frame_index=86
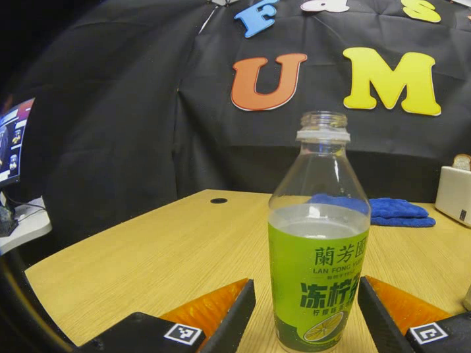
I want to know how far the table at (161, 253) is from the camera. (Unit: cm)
32.0 centimeters
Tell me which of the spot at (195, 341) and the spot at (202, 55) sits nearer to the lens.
the spot at (195, 341)
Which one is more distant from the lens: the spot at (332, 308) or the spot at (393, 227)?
the spot at (393, 227)
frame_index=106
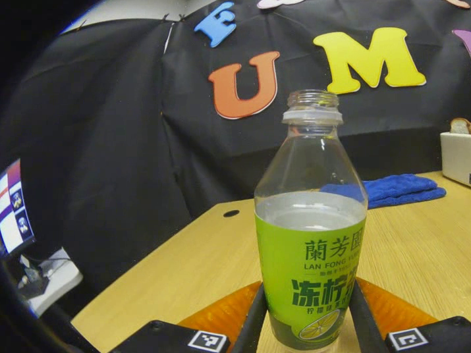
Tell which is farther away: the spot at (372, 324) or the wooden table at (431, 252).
the wooden table at (431, 252)
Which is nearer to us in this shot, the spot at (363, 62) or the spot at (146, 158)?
the spot at (363, 62)
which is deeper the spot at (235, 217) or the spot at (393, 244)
the spot at (235, 217)
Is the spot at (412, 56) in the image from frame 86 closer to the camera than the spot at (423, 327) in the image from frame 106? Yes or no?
no
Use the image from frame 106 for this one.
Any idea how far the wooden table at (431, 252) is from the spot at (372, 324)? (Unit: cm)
23.1 centimeters
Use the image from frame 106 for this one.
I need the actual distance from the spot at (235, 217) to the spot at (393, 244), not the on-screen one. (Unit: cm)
43.2 centimeters
